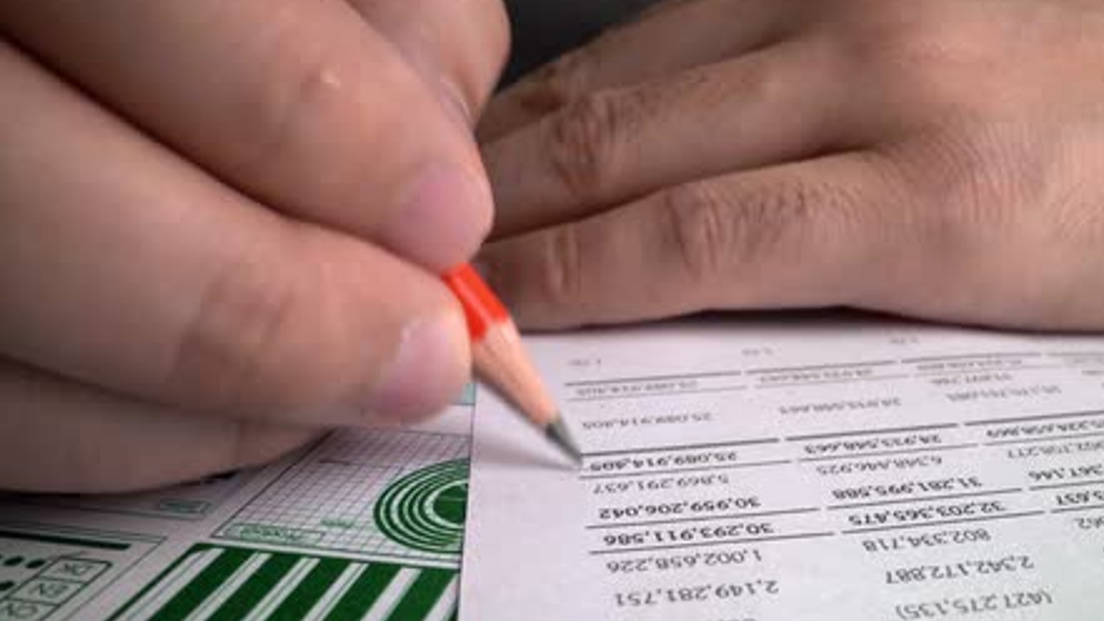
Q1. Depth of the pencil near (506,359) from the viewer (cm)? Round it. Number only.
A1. 13

